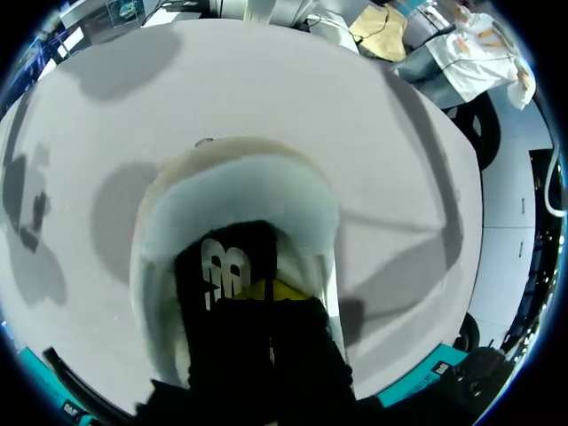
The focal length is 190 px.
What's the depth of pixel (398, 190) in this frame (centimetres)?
around 19.6 cm
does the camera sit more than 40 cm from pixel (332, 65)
no
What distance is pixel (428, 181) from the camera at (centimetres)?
around 22.2 cm
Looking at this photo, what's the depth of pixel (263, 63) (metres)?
around 0.154 m
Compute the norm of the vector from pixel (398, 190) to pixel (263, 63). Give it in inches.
around 8.4 in
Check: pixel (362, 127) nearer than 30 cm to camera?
yes
